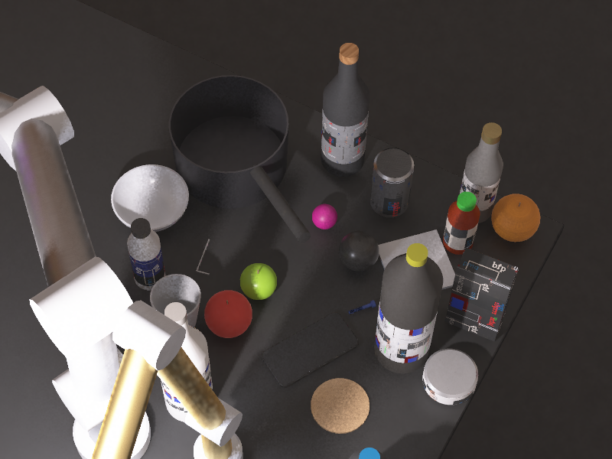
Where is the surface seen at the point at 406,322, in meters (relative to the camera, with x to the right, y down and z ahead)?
(0.148, 0.137, 1.947)

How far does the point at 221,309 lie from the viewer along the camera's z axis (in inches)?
81.82

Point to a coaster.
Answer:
[340, 405]

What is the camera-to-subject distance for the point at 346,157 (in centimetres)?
223.8

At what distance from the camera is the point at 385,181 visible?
2151mm

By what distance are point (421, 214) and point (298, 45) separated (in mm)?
1464

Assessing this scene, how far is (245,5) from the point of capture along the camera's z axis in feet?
12.10

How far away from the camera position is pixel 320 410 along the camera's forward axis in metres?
2.06

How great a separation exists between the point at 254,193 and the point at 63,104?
40.5cm

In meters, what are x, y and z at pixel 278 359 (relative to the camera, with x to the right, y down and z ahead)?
(-0.044, 0.206, 2.102)

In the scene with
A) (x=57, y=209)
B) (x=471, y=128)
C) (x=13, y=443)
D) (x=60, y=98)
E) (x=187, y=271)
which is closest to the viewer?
(x=57, y=209)

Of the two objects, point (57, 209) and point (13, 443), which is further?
point (13, 443)

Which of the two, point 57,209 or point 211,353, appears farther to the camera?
point 211,353

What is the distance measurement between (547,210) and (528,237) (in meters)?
1.19

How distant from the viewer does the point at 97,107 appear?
2360 millimetres

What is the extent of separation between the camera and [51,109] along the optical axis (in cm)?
189.4

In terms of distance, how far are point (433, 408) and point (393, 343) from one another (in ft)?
0.44

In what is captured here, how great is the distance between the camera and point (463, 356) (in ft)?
6.82

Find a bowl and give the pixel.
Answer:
(150, 196)
